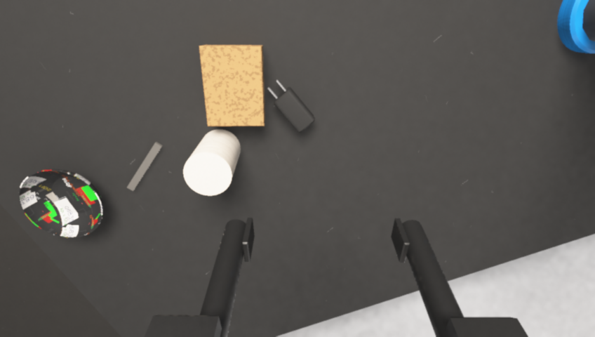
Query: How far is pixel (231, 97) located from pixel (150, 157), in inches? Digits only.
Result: 5.5
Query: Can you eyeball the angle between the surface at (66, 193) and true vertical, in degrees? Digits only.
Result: 90
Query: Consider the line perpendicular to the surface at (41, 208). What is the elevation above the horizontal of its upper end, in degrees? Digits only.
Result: 41
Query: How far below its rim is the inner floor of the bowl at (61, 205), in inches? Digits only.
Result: 1.0
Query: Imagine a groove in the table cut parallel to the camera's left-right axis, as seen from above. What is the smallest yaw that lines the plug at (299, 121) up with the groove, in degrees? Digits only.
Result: 50
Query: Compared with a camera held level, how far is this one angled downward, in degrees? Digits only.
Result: 66
